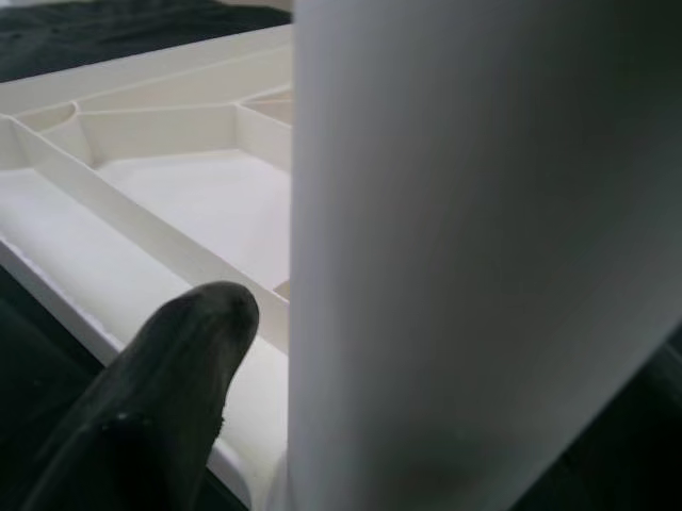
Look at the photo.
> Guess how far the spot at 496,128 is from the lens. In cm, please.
4.3
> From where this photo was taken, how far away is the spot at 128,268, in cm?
17.3
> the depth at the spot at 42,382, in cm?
14.8
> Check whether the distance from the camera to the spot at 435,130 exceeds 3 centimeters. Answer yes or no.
Yes
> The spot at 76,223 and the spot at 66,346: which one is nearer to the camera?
spot at 66,346
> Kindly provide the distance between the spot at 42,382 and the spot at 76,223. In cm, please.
7.6
